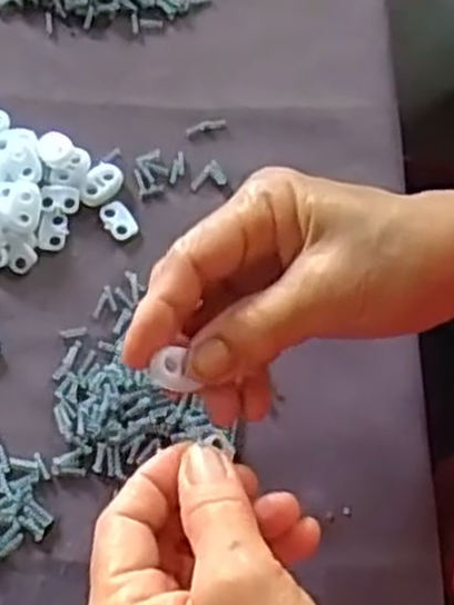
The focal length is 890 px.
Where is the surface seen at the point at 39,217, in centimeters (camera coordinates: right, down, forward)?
(-8.3, -3.8, 39.0)

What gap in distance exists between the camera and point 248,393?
31.5cm

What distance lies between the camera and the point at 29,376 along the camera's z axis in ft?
1.22

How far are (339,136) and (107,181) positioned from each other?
11.4 centimetres

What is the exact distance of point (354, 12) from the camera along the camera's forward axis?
0.45 metres

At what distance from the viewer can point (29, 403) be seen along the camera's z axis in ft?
1.21

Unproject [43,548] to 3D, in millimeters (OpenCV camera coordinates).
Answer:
(-71, 95, 349)

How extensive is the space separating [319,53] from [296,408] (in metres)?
0.18

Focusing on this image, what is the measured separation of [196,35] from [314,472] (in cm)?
22.1

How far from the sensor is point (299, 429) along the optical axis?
0.37 metres

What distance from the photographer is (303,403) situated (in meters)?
0.37

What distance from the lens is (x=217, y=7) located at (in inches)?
17.57

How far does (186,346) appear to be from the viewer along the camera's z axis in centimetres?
31.5

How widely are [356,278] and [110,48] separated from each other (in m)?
0.21

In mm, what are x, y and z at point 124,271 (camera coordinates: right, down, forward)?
(-46, -14, 390)

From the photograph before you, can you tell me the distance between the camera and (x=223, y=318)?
1.013 ft
